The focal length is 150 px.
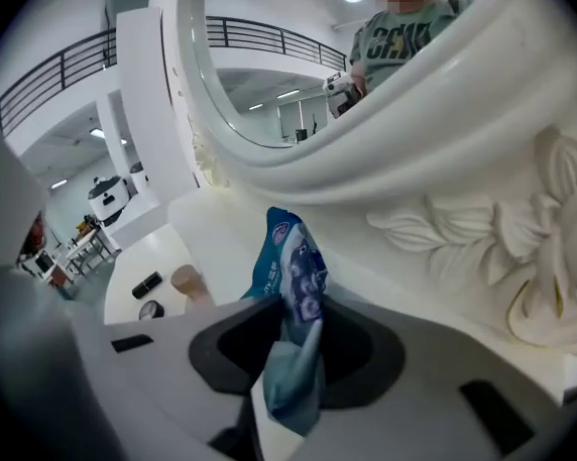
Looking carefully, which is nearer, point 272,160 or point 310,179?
point 310,179

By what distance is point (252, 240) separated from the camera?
194 millimetres

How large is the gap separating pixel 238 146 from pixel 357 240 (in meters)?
0.183

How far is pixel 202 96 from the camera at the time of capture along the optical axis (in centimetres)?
20.3

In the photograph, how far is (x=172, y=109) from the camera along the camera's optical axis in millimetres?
554

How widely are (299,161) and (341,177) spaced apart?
0.035 m

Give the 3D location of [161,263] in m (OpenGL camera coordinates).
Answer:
(-0.317, -0.086, -0.319)

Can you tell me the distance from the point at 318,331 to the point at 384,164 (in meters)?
0.102

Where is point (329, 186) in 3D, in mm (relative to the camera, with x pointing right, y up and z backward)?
(26, 28, -92)

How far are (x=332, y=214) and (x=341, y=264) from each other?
0.157 ft

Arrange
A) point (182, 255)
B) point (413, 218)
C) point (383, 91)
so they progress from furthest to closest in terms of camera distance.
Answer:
point (182, 255)
point (413, 218)
point (383, 91)

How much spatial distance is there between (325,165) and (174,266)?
0.387m

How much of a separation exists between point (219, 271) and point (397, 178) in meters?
0.179

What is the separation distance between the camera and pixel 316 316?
8.9 cm

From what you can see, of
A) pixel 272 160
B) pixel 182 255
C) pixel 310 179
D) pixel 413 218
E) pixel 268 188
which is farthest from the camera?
pixel 182 255

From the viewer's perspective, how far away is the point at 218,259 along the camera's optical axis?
17.7 cm

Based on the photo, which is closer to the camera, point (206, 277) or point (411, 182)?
point (411, 182)

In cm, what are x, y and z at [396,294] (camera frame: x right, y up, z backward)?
(8.4, -5.1, -9.9)

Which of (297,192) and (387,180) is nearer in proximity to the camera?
(387,180)

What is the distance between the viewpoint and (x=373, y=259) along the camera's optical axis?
114mm

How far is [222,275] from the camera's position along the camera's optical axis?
156 millimetres

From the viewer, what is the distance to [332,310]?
81mm

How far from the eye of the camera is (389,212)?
8.2cm
